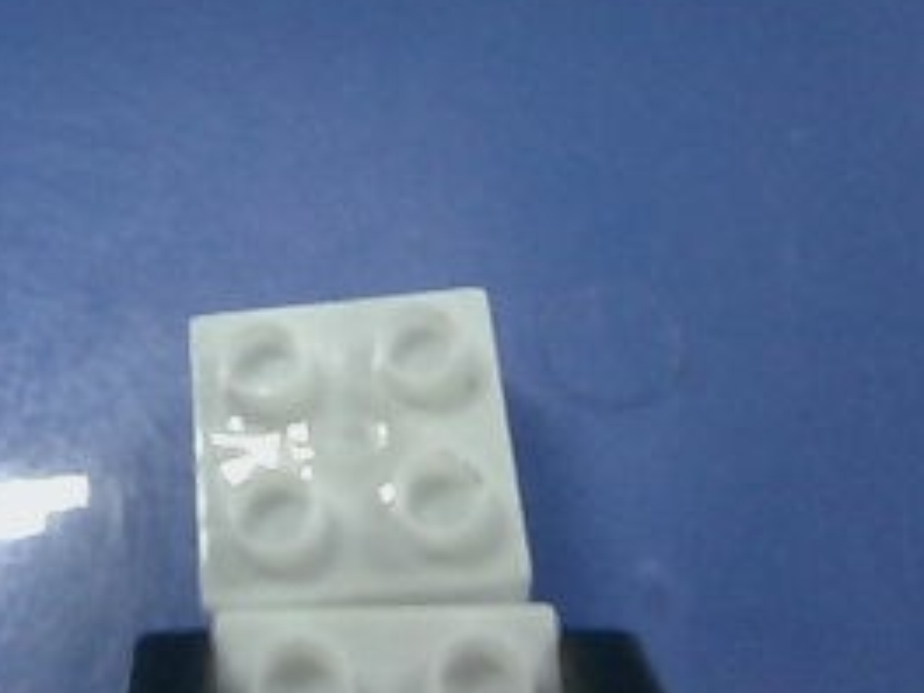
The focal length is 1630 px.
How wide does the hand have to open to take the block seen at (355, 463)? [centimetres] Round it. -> About 3 cm.
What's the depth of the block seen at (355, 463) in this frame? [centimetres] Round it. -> About 16 cm.
